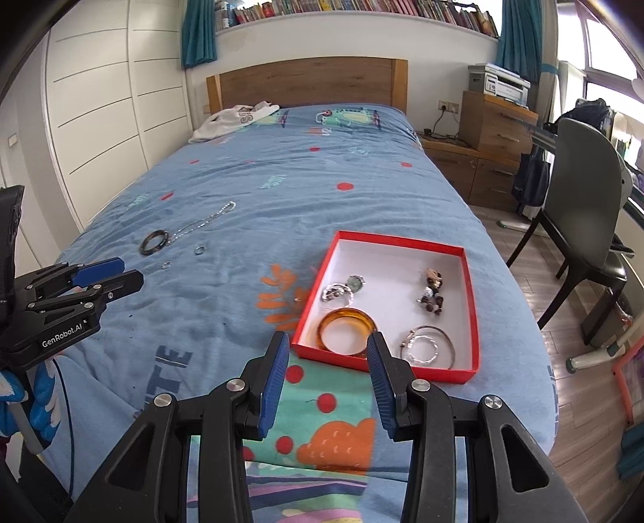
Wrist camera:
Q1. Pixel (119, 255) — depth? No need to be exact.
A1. Around 44 centimeters

